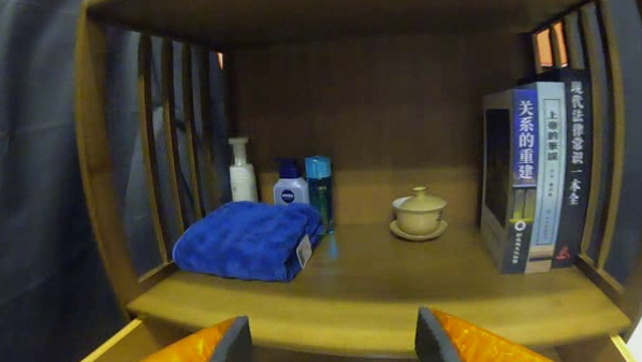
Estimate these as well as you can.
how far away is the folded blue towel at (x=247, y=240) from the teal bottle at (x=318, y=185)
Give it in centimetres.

They're about 18.0 centimetres apart.

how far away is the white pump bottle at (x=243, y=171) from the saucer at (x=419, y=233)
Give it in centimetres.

They're about 31.7 centimetres apart.

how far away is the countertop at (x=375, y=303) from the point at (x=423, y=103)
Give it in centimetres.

They're about 37.8 centimetres apart.

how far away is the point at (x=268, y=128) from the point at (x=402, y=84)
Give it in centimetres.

They're about 25.4 centimetres apart.

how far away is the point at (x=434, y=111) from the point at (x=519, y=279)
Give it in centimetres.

They're about 33.7 centimetres apart.

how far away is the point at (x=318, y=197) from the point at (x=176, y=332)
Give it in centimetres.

They're about 32.3 centimetres apart.

